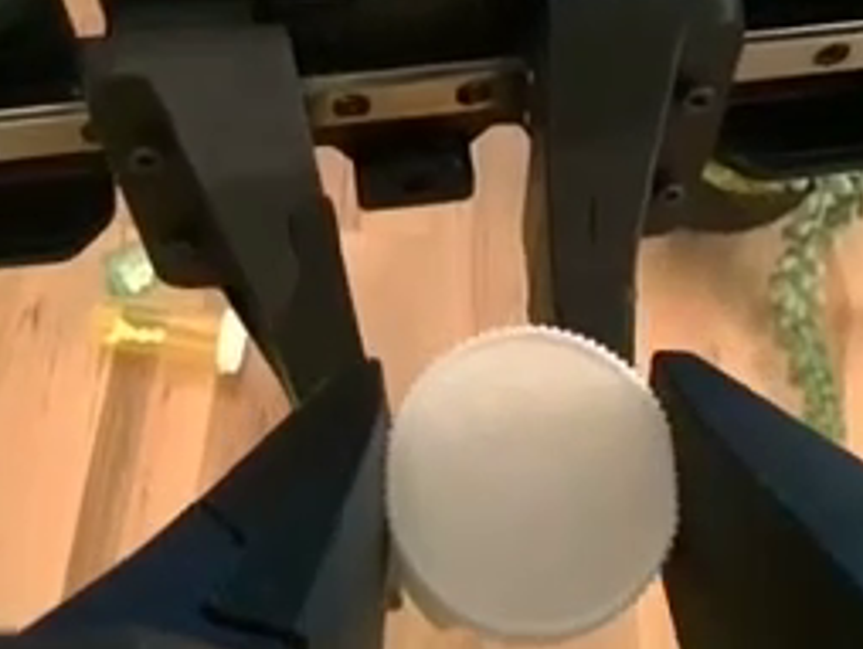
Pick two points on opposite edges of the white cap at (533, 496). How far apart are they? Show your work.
Actual span ≈ 2.6 cm
Edges: (533, 327), (533, 640)
Span in the image = 640 - 327 = 313 px
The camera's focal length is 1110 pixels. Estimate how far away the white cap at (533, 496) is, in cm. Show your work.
Distance from the camera = focal length · actual span / span in the image = 1110 · 2.6 / 313 = 9.2 cm
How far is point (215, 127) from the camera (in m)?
0.160
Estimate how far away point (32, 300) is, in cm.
48.6
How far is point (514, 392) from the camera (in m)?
0.095
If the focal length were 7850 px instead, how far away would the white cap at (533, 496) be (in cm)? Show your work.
Distance from the camera = focal length · actual span / span in the image = 7850 · 2.6 / 313 = 65.2 cm
